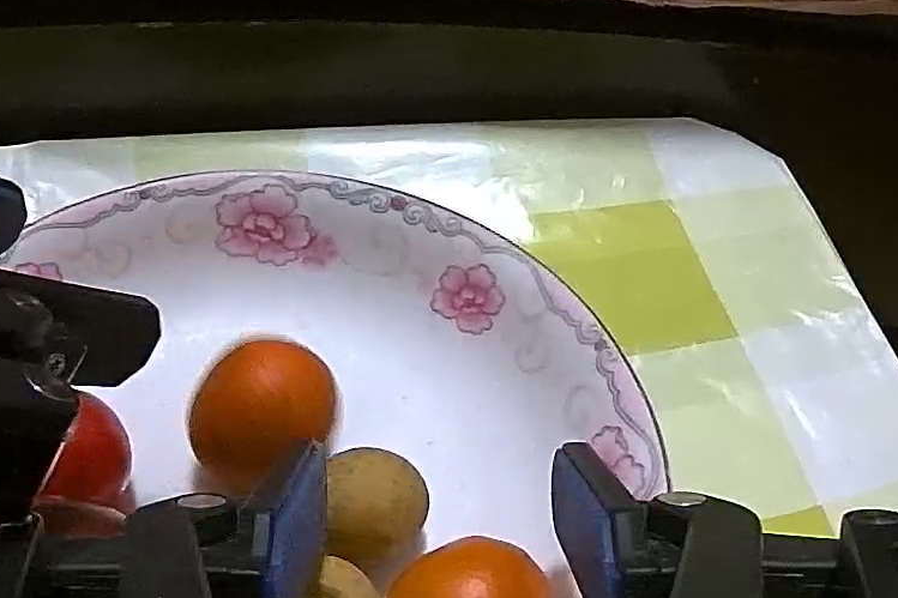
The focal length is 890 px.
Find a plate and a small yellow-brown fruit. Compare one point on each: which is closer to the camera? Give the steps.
Plate: at (465, 356), depth ≈ 21.6 cm
Small yellow-brown fruit: at (379, 497), depth ≈ 16.8 cm
Compare the depths: 16.8 < 21.6
Closer: small yellow-brown fruit
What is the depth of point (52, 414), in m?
0.095
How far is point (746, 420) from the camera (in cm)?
22.0
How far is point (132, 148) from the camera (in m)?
0.274
